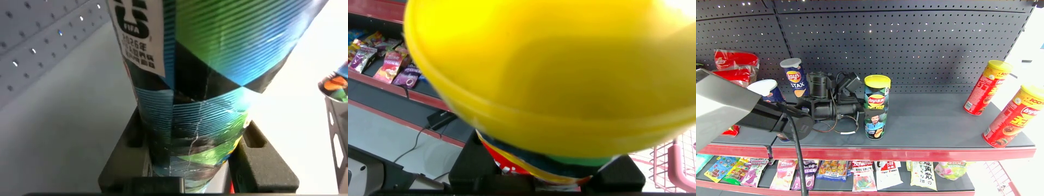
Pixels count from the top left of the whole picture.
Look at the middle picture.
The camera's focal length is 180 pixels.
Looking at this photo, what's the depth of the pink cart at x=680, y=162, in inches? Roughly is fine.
That's 14 in.
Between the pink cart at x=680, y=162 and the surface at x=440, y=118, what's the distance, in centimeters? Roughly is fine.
I'd say 109 cm.
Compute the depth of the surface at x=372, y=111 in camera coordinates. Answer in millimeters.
Close to 1314 mm.
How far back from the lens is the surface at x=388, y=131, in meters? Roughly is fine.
It's roughly 1.25 m from the lens.
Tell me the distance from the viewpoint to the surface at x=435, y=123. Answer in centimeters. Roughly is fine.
Depth: 109 cm.
